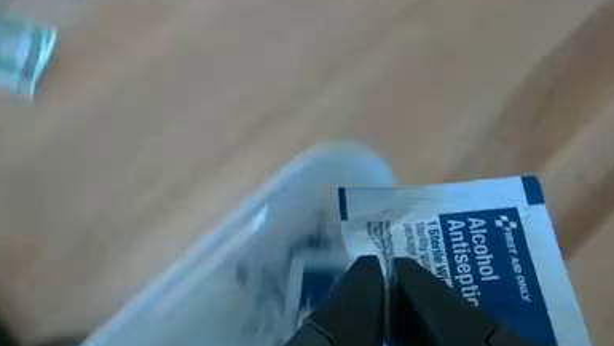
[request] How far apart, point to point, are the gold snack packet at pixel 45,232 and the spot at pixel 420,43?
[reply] No gold snack packet visible.
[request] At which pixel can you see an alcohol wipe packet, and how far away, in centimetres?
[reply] 471,273, 10.7 centimetres
